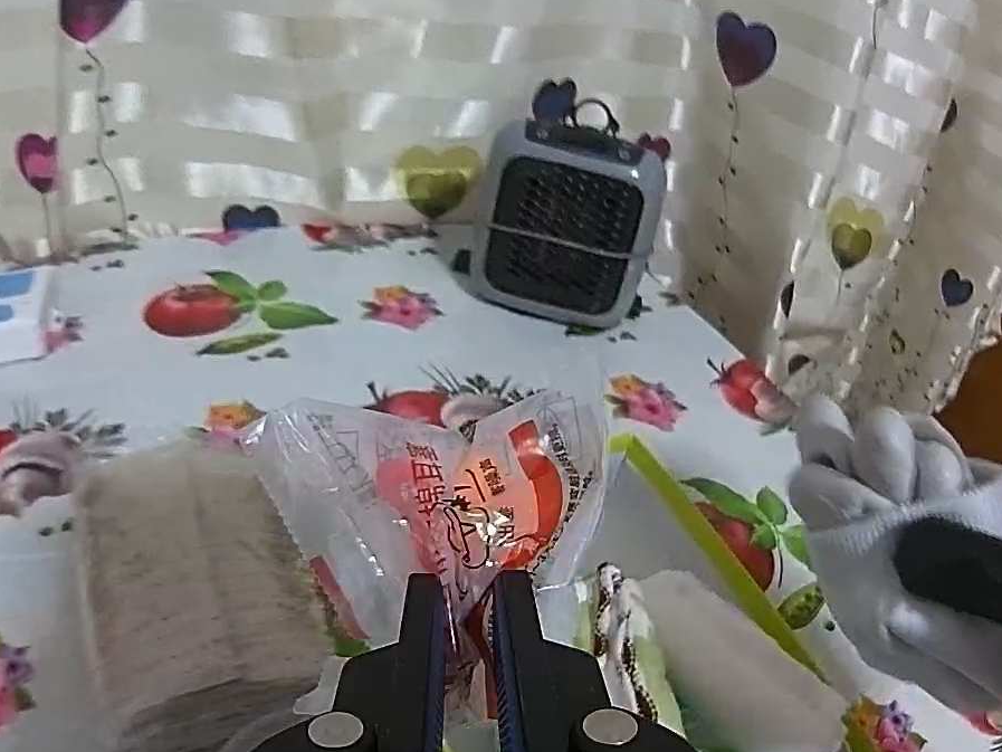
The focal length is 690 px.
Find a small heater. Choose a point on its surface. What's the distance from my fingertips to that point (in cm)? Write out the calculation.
Where the fingertips would meet: pixel (458, 594), depth ~ 13.1 cm
Small heater: pixel (563, 232), depth ~ 43.7 cm
Ahead = object depth - fingertip depth = 43.7 - 13.1 = 30.6 cm
Right of the fingertips ~ 6.8 cm
Down from the fingertips ~ -15.4 cm
Straight-line distance = sqrt(ahead**2 + right**2 + down**2) = sqrt(30.6**2 + 6.8**2 + (-15.4)**2) = 34.9 cm
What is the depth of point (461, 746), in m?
0.22
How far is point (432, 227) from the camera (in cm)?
57.4
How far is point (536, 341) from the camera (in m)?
0.47
